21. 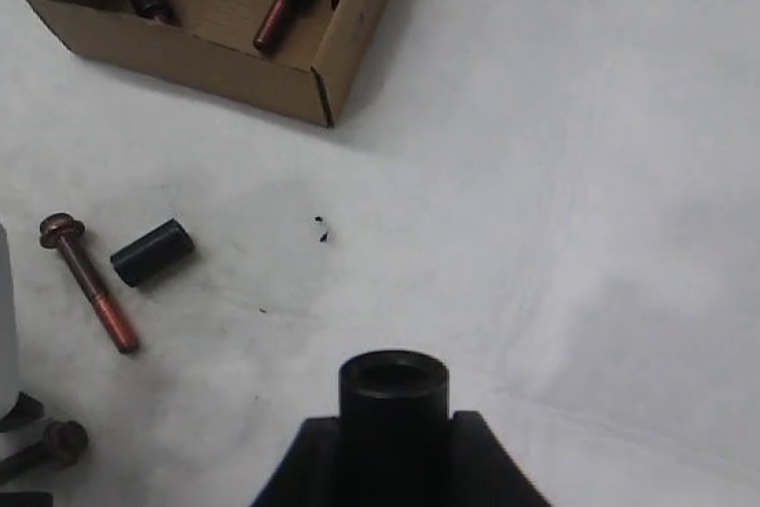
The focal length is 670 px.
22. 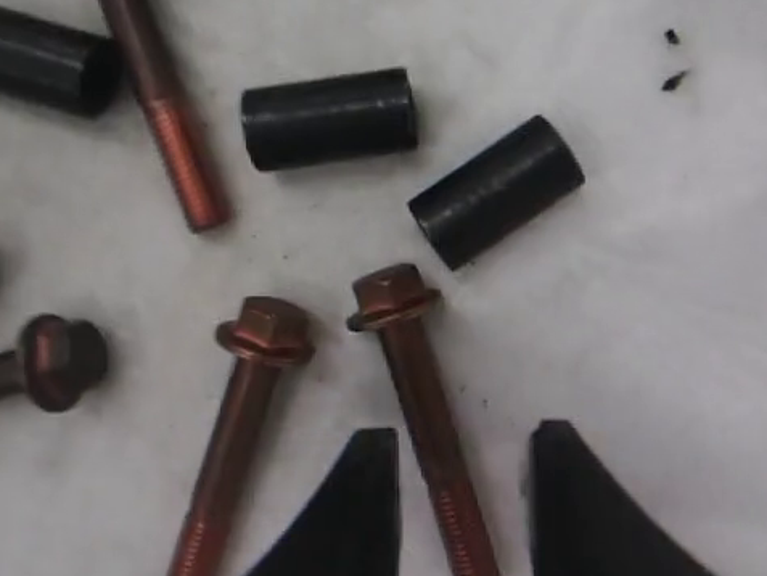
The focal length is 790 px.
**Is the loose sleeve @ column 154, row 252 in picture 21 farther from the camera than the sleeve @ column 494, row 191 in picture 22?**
yep

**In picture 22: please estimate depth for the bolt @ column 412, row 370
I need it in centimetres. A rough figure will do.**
16

